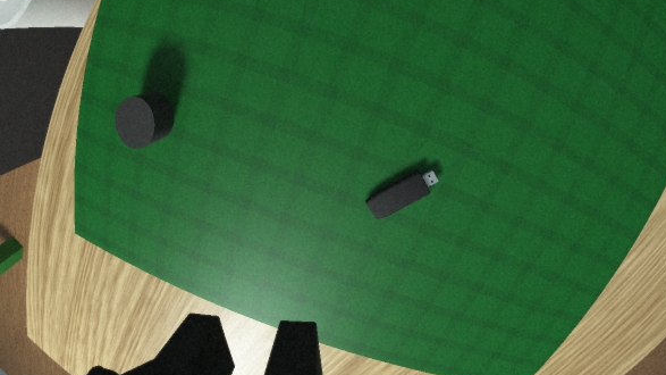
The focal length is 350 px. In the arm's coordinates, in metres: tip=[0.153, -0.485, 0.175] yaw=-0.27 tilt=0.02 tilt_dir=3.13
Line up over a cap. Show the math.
Cap: at (144, 119)
Going straight down, the gripper lands at: (318, 189)
Offset right in the image ≈ -0.091 m
Offset up in the image ≈ 0.048 m
Image right, in the arm's axes = (cos(yaw), sin(yaw)) = (cos(-0.27), sin(-0.27)) = (0.964, -0.267)
Image up, in the arm's axes = (-sin(yaw), cos(yaw)) = (0.267, 0.964)
Move = offset right · image right + offset up · image up = -0.091 · (0.964, -0.267) + 0.048 · (0.267, 0.964) = (-0.075, 0.071) m
Target = tip + move = (0.153, -0.485) + (-0.075, 0.071) = (0.078, -0.414) m
Distance to move = √((-0.075)² + 0.071²) = 0.103 m
Lined up before moving (within 0.02 m)? 0.103 ≥ 0.02, so no
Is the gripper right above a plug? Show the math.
Plug: at (401, 193)
Going straight down, the gripper lands at: (318, 189)
Offset right in the image ≈ 0.046 m
Offset up in the image ≈ -0.001 m
Image right, in the arm's axes = (cos(yaw), sin(yaw)) = (cos(-0.27), sin(-0.27)) = (0.964, -0.267)
Image up, in the arm's axes = (-sin(yaw), cos(yaw)) = (0.267, 0.964)
Move = offset right · image right + offset up · image up = 0.046 · (0.964, -0.267) + (-0.001) · (0.267, 0.964) = (0.044, -0.013) m
Target = tip + move = (0.153, -0.485) + (0.044, -0.013) = (0.197, -0.498) m
Distance to move = √(0.044² + (-0.013)²) = 0.046 m
Lined up (within 0.02 m)? 0.046 ≥ 0.02, so no
